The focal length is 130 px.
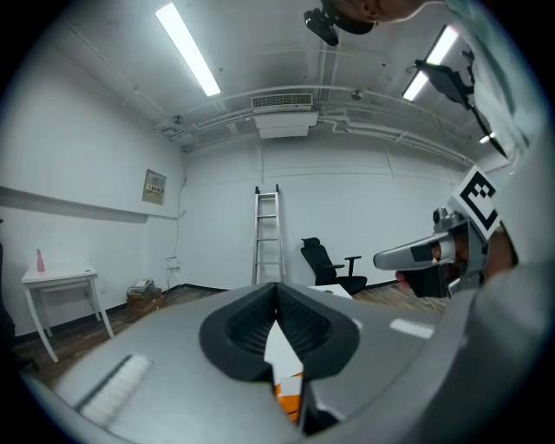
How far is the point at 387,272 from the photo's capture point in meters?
1.699

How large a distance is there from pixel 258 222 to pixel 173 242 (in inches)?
63.29

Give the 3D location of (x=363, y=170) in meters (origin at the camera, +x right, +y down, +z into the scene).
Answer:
(1.565, -0.884, 1.887)

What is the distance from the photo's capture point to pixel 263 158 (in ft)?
6.872

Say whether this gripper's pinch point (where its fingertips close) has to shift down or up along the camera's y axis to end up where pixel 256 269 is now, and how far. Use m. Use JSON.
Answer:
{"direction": "down", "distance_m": 0.601}

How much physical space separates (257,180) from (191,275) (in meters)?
2.065

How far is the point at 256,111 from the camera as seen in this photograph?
1456 mm

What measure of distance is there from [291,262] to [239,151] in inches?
82.16

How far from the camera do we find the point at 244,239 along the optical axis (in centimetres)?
200.1

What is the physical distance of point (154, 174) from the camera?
1587mm

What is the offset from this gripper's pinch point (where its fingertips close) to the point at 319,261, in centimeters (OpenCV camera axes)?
(60.3, 46.2, 148.9)

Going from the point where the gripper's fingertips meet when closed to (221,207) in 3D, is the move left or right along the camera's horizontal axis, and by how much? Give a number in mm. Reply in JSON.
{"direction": "left", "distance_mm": 855}

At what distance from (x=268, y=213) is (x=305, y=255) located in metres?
0.853

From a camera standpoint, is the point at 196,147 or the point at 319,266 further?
the point at 196,147

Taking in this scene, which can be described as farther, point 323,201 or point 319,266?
point 323,201

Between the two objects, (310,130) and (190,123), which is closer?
(190,123)

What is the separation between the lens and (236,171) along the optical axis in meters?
2.115

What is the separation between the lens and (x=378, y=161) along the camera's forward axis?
186.1cm

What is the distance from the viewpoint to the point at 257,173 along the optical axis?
6.808 ft

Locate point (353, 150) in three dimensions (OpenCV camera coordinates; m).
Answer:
(1.436, -1.270, 1.931)

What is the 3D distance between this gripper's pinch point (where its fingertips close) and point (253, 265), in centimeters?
171.1

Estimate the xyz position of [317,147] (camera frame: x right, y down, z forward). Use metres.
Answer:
(0.781, -1.277, 2.005)

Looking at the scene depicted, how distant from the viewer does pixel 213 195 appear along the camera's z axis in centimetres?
212.3

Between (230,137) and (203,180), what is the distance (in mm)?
940

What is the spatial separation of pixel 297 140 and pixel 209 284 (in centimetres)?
294.3
